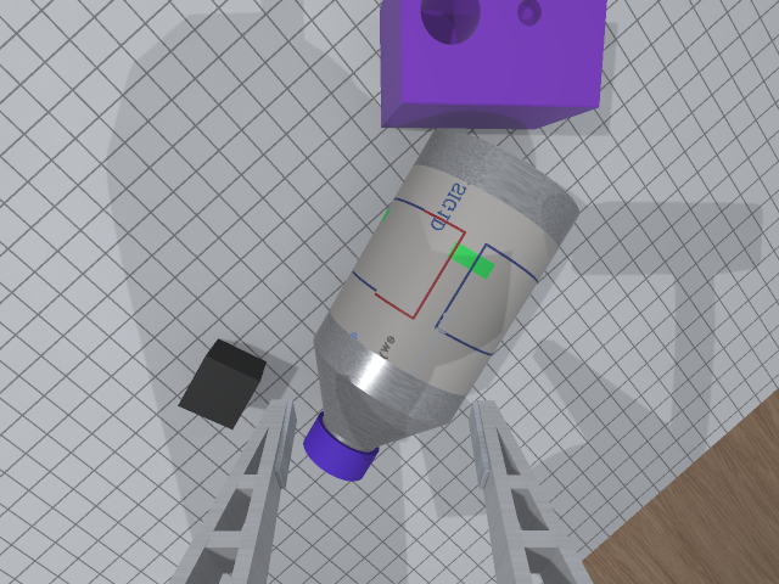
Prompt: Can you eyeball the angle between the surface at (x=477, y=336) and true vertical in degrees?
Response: 67 deg

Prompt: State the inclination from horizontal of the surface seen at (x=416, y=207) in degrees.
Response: 56 deg

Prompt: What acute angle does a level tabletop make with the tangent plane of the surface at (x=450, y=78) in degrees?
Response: 0 deg

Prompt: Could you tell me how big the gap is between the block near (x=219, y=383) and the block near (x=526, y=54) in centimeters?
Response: 12.1 cm

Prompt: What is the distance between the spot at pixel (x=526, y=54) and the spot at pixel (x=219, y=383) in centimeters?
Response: 17.3 cm

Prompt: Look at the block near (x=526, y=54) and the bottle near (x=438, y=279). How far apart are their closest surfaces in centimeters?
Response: 0.6 cm

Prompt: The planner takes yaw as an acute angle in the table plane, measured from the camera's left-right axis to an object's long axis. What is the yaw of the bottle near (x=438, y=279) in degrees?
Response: 59 deg

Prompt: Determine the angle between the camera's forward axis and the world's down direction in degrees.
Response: 14 deg

